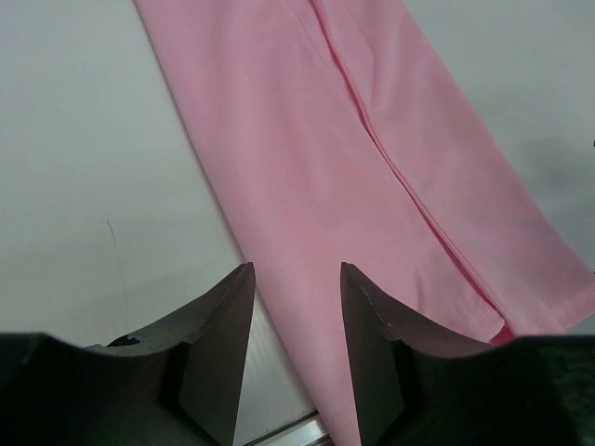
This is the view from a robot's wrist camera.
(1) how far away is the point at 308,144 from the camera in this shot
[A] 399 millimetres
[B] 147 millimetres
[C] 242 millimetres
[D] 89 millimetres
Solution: [C]
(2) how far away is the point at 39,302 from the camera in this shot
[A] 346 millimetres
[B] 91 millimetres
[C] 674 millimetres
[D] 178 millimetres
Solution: [D]
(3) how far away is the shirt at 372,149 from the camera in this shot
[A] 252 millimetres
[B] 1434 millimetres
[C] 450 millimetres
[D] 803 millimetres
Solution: [A]
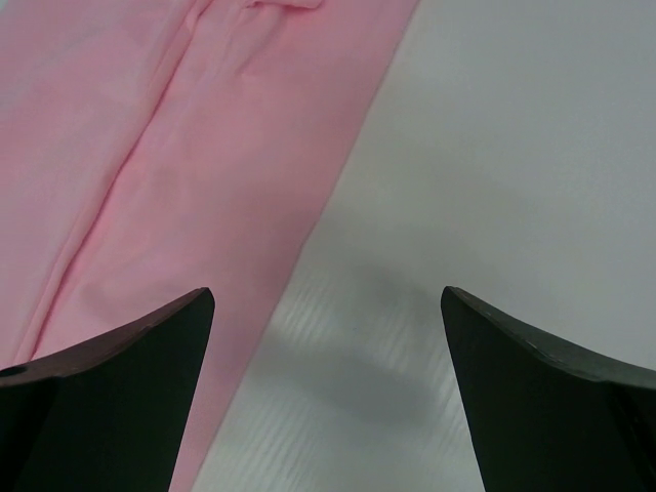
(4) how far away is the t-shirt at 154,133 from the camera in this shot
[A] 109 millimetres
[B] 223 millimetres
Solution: [B]
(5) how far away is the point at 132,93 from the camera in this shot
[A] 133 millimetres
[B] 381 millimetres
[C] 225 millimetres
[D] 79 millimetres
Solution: [C]
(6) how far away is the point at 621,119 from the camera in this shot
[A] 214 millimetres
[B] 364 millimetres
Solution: [A]
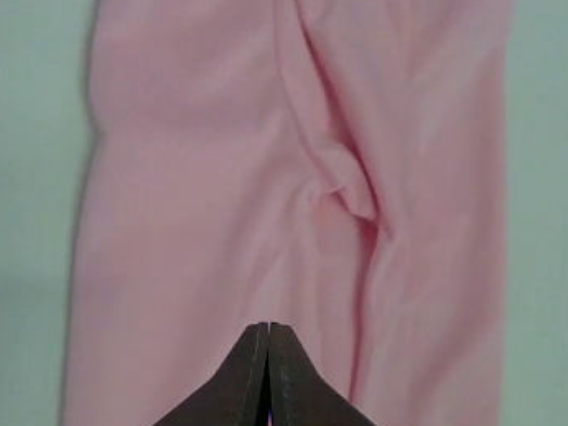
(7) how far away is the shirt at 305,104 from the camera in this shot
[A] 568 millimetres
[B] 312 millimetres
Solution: [B]
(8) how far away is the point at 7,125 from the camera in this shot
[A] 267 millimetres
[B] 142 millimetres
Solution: [A]
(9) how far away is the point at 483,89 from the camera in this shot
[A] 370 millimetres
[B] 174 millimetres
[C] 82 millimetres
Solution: [A]
